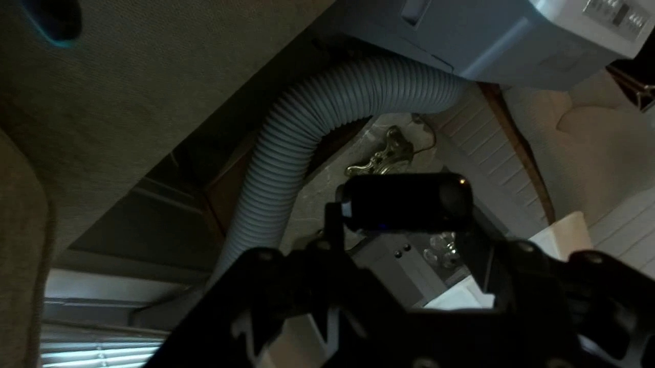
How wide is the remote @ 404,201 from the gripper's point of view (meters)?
Approximately 0.024m
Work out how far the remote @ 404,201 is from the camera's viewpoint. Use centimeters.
Approximately 15.0cm
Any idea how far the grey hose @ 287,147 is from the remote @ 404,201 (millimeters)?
Approximately 614mm
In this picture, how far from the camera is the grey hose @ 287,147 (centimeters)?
Approximately 74.8cm
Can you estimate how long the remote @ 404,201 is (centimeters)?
Approximately 5.3cm
